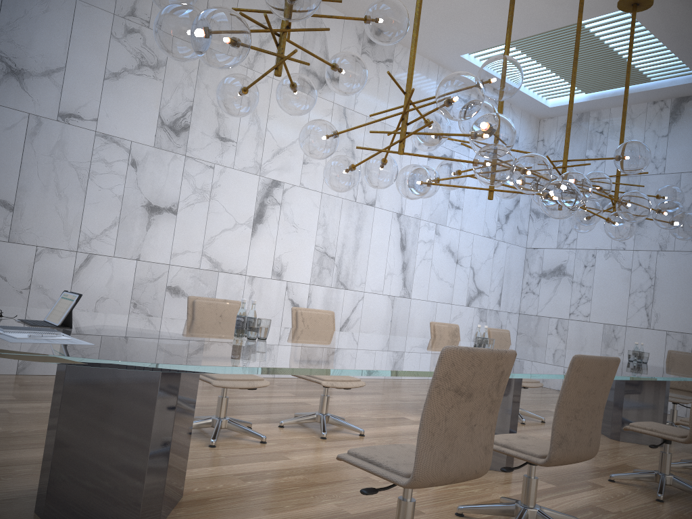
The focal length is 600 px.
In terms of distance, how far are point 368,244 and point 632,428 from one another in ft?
15.8

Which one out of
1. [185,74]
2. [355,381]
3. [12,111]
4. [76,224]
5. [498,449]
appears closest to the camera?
[498,449]

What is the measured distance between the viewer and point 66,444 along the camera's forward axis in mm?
2631

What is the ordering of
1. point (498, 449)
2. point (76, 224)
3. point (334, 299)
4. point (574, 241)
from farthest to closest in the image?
point (574, 241), point (334, 299), point (76, 224), point (498, 449)

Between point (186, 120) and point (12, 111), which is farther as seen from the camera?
point (186, 120)

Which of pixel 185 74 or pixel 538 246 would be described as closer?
pixel 185 74

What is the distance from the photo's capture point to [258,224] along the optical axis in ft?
24.5

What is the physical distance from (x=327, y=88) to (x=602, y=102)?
16.8 feet

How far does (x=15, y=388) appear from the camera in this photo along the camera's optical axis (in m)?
5.14

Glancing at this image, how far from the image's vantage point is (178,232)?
6.78 metres

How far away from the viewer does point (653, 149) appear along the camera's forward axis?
9825 millimetres

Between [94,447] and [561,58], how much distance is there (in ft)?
28.2

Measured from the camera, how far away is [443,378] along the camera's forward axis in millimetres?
2319

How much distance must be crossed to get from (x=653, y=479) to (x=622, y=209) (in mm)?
2226

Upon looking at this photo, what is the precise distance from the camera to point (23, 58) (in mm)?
5700

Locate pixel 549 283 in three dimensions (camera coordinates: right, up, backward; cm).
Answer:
(370, -44, -1088)

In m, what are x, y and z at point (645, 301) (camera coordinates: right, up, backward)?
(4.78, -0.68, -9.59)

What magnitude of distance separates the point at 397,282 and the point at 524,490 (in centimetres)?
592

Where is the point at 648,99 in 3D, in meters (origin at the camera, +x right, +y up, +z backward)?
(4.97, 2.64, -9.86)

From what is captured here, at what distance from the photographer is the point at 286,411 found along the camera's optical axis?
5622 mm

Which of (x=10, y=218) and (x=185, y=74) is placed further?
(x=185, y=74)

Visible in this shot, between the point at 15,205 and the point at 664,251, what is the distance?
902 centimetres

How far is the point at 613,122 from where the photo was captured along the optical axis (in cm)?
1039
